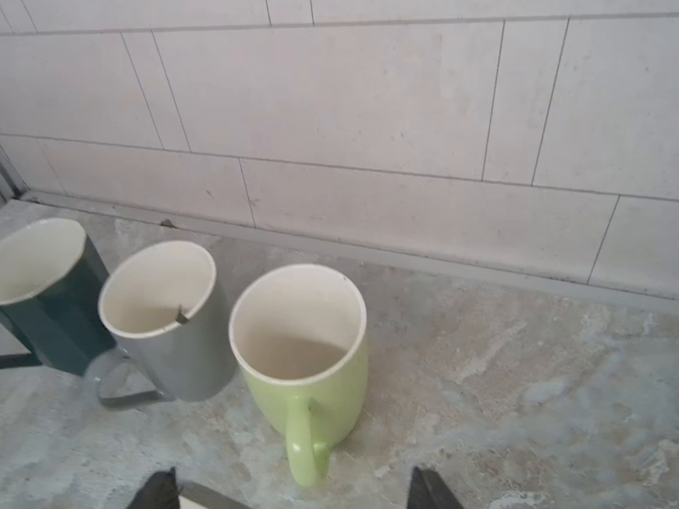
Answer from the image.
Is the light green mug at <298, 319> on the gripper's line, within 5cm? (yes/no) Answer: No
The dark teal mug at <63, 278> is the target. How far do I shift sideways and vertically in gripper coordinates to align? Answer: Left by 15.7cm, down by 7.6cm
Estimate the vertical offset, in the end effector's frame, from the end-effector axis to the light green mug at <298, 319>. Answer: Down by 9.5cm
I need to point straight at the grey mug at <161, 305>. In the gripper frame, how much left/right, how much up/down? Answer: Left by 9.8cm, down by 11.3cm
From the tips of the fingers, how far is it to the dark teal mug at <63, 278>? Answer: About 27.4cm
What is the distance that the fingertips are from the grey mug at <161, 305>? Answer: About 27.6cm
